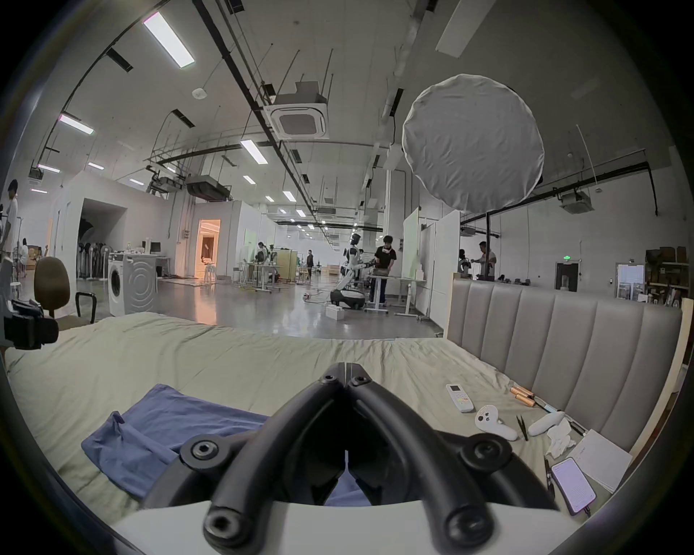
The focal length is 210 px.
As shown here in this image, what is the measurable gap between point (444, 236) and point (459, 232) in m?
0.552

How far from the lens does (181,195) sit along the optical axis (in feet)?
18.043

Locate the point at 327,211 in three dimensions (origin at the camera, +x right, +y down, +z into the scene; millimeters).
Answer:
(-765, -2540, 7587)

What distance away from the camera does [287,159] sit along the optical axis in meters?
5.683

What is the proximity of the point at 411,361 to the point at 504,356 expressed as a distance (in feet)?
1.270

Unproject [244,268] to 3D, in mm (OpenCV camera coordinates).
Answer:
(-3447, -307, 6339)

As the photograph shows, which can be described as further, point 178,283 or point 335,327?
point 178,283

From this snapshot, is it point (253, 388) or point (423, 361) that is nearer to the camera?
point (253, 388)

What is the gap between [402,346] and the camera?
0.956 m

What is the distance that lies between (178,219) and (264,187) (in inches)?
140.89

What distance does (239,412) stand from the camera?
37.5 cm

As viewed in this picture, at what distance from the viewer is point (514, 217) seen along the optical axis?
232.21 inches

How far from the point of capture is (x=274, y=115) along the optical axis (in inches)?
99.44

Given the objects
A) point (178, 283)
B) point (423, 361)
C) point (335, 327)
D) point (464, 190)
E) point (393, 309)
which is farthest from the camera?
point (178, 283)

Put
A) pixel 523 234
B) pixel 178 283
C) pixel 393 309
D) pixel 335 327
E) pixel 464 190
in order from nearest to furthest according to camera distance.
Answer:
1. pixel 464 190
2. pixel 335 327
3. pixel 393 309
4. pixel 178 283
5. pixel 523 234

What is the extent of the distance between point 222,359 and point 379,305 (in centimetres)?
408.9

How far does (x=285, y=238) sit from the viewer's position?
7420mm

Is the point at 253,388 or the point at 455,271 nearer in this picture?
the point at 253,388

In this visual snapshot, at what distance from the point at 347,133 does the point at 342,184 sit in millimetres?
2556

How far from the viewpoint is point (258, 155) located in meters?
4.071

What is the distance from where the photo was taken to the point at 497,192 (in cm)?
89.8

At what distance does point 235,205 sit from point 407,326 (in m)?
6.903

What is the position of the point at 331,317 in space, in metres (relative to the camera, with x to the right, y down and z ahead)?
(-0.258, 0.649, 3.341)
